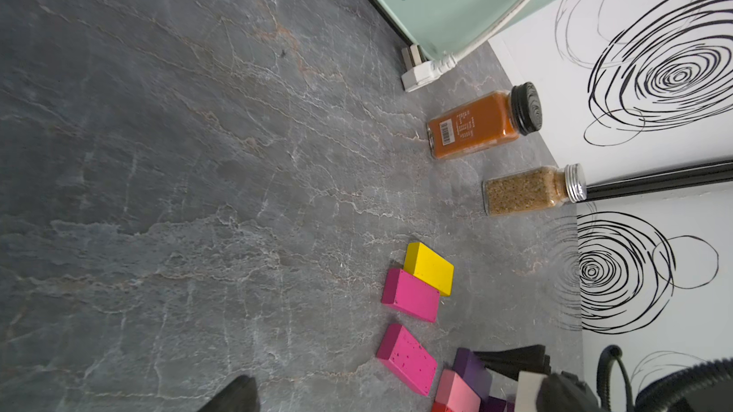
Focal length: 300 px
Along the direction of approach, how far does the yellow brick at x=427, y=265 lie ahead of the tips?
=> 6.6 inches
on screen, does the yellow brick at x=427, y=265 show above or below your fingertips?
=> above
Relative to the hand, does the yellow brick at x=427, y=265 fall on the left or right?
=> right
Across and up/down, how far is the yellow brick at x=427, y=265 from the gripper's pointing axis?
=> 1.2 inches right, 2.9 inches down
